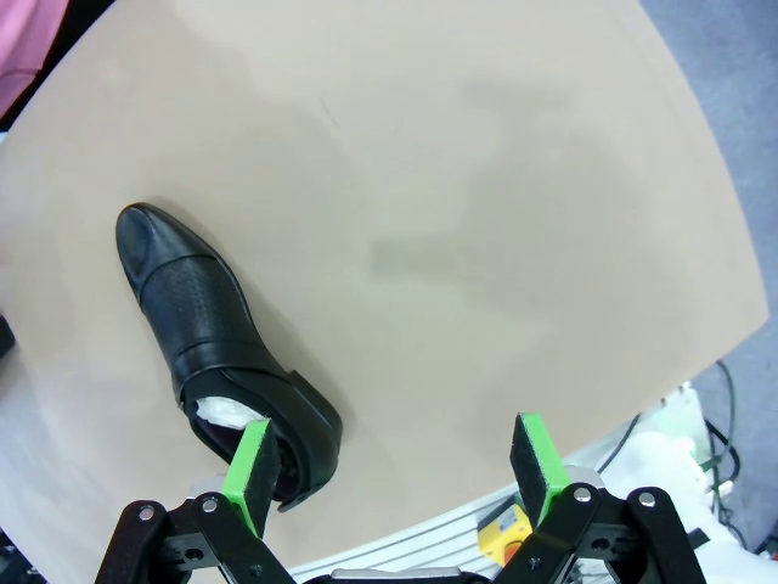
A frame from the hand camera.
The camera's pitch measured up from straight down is 14°.
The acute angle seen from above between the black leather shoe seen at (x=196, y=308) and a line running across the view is 54°.
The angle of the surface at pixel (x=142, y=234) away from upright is 79°.
